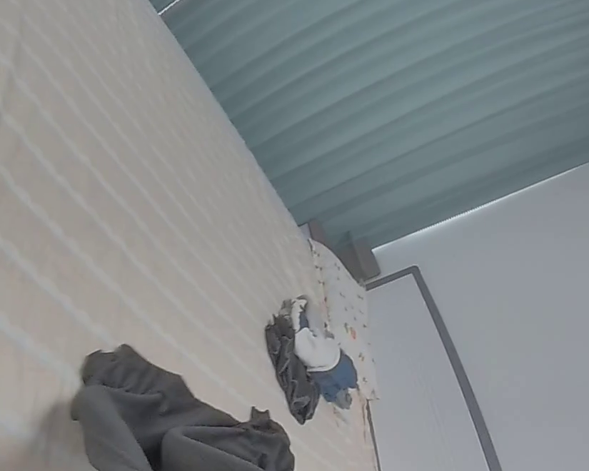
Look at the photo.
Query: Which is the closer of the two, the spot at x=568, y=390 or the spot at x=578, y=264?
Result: spot at x=568, y=390
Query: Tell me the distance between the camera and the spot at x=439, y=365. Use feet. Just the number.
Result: 4.8
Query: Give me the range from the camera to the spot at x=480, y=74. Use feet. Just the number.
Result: 5.8
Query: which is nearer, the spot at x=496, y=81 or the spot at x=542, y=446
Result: spot at x=542, y=446
